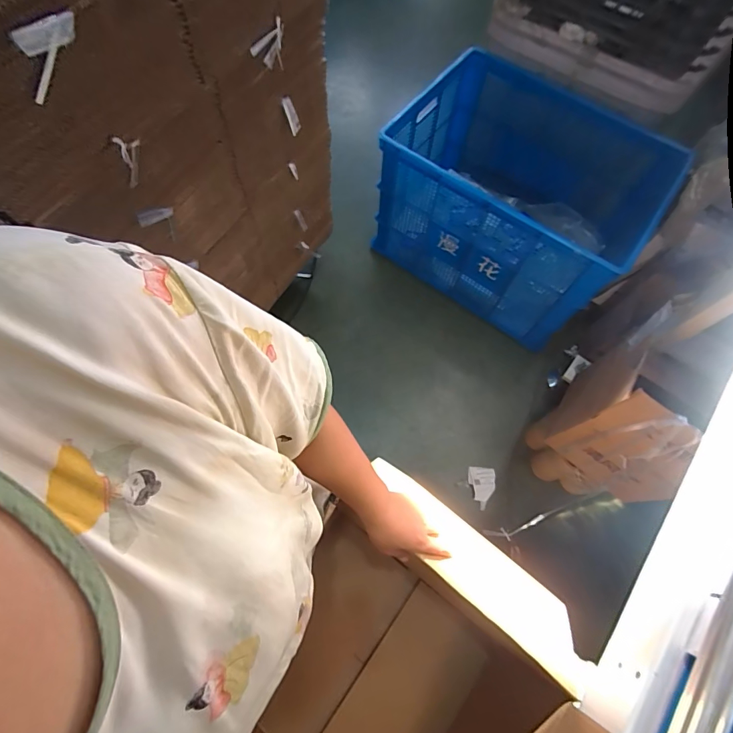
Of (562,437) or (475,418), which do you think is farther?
(475,418)

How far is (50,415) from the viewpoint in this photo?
0.135 meters

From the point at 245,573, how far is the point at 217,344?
123mm

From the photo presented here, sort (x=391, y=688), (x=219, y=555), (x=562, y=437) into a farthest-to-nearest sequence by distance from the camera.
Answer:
(x=562, y=437)
(x=391, y=688)
(x=219, y=555)

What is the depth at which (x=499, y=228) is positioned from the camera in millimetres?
1139

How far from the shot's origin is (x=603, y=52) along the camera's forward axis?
1.158 metres

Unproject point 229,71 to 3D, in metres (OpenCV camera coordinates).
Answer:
(-0.220, -0.475, 0.640)

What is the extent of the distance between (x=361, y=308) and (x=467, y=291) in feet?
1.260

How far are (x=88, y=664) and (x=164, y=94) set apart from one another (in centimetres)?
65.3

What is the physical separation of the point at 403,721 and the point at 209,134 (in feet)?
3.371

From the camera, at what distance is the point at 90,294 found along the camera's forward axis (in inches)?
5.52

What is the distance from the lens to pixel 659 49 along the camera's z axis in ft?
3.574

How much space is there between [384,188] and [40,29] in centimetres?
99.8

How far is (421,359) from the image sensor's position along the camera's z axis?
4.465ft

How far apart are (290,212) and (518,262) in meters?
0.682

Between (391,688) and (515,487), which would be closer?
(391,688)

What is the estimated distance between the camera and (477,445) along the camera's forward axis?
126.2 centimetres

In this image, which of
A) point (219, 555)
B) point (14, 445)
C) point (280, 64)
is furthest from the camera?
point (280, 64)

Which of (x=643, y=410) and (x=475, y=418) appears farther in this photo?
(x=475, y=418)

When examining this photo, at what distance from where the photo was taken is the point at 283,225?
109.1 cm

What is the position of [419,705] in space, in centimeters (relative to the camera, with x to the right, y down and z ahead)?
(8.5, 55.0, 64.6)

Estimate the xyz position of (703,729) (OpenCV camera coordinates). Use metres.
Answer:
(0.268, 0.288, 0.315)

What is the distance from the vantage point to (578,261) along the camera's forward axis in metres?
1.043
